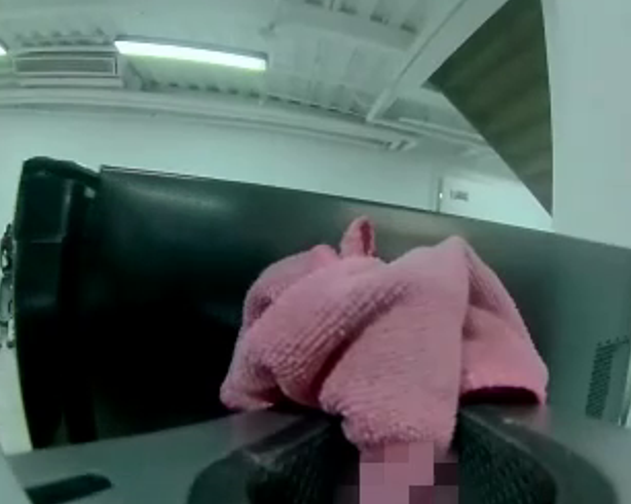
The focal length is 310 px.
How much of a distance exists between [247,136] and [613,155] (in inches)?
131.69

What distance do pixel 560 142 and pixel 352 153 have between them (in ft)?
9.203

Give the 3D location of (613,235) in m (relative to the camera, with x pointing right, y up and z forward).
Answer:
(1.195, 0.058, 0.890)

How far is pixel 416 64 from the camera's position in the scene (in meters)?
1.995

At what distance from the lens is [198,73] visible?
3013 millimetres

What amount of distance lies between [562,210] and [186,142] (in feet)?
11.576

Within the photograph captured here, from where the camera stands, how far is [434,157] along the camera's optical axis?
3680 mm

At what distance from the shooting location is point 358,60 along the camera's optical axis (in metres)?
2.447

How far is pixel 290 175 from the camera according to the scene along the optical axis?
3500 mm

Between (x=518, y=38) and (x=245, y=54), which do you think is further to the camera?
(x=245, y=54)

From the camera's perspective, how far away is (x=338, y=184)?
3571 mm

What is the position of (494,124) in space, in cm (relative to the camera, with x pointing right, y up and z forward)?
(147.9, 110.9, 222.0)

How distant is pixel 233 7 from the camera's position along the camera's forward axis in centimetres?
184.1

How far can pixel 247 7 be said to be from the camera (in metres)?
1.849

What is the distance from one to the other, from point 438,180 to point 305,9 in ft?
8.559

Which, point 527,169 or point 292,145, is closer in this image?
point 527,169

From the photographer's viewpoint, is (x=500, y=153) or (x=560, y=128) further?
(x=500, y=153)
